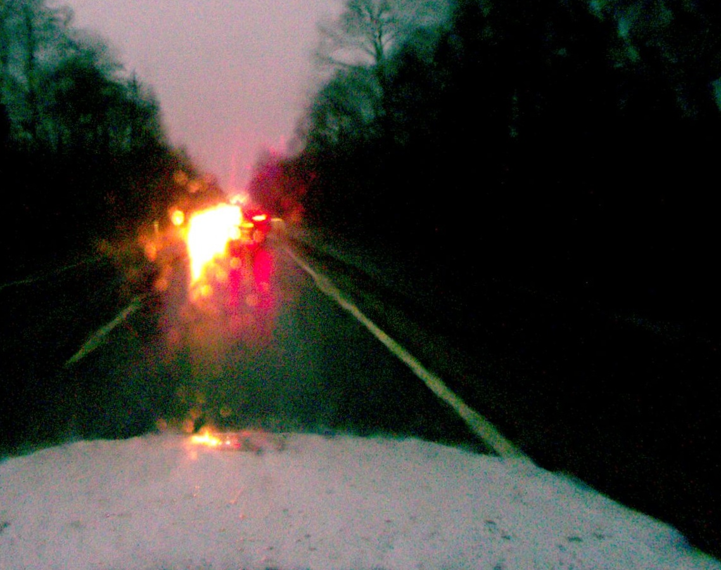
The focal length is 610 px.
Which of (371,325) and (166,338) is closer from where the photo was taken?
(166,338)

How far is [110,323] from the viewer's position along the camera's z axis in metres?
7.77

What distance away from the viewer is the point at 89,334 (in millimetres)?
6835

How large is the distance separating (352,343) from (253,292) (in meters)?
17.6

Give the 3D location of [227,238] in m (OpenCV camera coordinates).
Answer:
(-5.12, -1.73, 23.60)

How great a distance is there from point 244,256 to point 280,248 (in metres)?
1.49

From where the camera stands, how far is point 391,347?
22.7ft

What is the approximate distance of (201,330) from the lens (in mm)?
7441

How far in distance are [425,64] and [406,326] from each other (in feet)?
66.4

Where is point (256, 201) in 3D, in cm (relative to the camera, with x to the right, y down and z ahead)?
(-402, -314, 2374)

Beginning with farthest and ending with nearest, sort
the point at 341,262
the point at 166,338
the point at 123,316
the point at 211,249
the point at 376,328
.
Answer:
the point at 211,249
the point at 341,262
the point at 123,316
the point at 376,328
the point at 166,338

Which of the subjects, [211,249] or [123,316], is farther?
[211,249]

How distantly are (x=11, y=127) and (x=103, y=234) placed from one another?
10.7 m

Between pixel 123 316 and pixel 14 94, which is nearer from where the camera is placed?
pixel 123 316

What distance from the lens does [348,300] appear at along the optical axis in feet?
32.8

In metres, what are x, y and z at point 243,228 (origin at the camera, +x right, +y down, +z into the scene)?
(-4.51, -2.10, 23.68)

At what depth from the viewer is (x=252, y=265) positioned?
78.4ft

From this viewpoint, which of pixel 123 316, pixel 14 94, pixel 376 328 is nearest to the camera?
pixel 376 328

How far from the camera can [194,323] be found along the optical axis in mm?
7938

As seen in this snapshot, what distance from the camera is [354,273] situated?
47.7 feet

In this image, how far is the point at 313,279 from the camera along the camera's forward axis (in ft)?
43.4

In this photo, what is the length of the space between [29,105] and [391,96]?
78.7 feet

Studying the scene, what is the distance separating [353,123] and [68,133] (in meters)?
26.3
